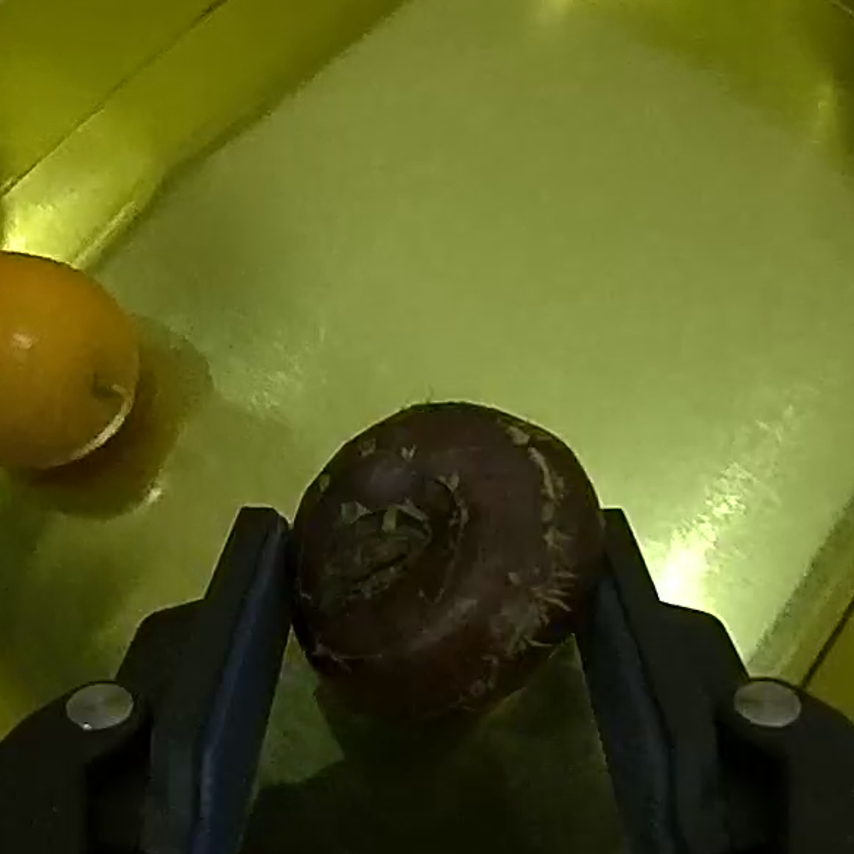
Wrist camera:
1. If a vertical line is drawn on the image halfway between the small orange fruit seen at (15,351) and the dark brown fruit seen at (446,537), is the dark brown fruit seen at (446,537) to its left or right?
Right.
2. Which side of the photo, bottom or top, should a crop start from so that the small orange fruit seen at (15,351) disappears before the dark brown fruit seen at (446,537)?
Top.
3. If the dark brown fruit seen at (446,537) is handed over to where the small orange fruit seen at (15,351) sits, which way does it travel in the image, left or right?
Left.
